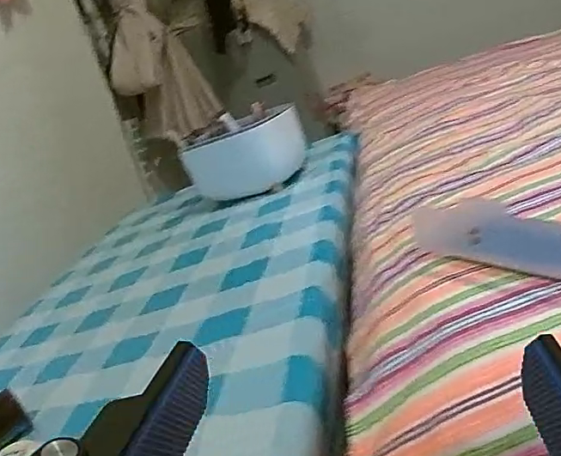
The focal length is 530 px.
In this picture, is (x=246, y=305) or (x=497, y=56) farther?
(x=497, y=56)

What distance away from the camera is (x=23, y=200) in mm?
1205

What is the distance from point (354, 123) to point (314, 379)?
92.2 centimetres

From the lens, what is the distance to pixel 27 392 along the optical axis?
0.54 meters

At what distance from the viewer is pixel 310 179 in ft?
2.87

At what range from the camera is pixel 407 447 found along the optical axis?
291 mm

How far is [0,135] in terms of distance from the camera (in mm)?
1172

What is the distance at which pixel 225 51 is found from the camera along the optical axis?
2010mm

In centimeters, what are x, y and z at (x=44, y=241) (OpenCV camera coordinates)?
(-60.1, 3.8, 124.2)

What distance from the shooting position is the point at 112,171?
1.66 metres

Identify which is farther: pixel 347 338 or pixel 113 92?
pixel 113 92

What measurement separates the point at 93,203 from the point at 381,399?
4.403 feet

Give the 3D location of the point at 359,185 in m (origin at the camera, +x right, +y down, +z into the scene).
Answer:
(0.121, -0.066, 0.806)

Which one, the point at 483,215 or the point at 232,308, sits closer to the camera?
the point at 483,215

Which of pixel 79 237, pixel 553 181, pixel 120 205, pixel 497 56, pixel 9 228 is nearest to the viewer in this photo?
pixel 553 181

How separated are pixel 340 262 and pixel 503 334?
28.7cm

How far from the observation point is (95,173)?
5.133 feet

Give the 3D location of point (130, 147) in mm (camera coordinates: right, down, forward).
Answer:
(-541, -280, 1817)

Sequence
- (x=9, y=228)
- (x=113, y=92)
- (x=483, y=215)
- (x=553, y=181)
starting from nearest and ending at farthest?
(x=483, y=215) < (x=553, y=181) < (x=9, y=228) < (x=113, y=92)

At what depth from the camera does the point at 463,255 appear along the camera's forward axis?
0.40 metres

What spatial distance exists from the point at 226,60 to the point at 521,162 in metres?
1.79

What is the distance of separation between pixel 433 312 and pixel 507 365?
0.09 meters

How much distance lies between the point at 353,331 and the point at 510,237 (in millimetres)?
177
